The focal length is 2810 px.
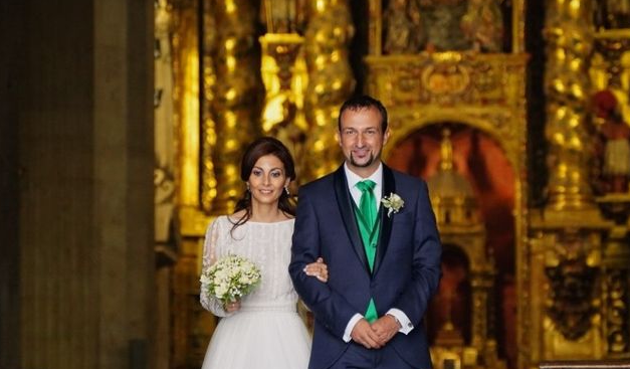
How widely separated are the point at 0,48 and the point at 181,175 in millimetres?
14719

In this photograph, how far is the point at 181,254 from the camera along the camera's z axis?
3733 centimetres

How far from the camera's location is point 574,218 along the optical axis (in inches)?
1466

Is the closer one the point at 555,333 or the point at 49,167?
the point at 49,167

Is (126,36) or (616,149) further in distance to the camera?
(616,149)

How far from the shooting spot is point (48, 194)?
901 inches

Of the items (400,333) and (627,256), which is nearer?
(400,333)

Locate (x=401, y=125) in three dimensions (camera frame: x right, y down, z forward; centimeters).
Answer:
(116, -80, 3781)

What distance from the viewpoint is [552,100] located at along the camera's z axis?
3789 centimetres

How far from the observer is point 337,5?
38.0 metres

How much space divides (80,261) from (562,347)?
49.9 feet

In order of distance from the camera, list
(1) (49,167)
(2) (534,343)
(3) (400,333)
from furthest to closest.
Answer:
(2) (534,343) > (1) (49,167) > (3) (400,333)

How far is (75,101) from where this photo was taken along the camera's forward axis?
2317cm

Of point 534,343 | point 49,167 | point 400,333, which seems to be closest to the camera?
point 400,333

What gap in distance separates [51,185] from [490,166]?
15916 mm

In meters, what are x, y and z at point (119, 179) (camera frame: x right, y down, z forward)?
(-1.67, -0.04, 24.01)

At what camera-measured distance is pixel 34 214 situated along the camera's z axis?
22.8 metres

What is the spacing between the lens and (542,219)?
123 feet

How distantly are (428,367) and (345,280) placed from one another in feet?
1.77

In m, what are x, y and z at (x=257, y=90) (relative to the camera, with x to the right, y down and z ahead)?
(-0.79, -1.30, 38.97)

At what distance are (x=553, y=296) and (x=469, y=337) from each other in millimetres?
1288

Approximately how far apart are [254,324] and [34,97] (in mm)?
9718

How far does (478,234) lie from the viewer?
1457 inches
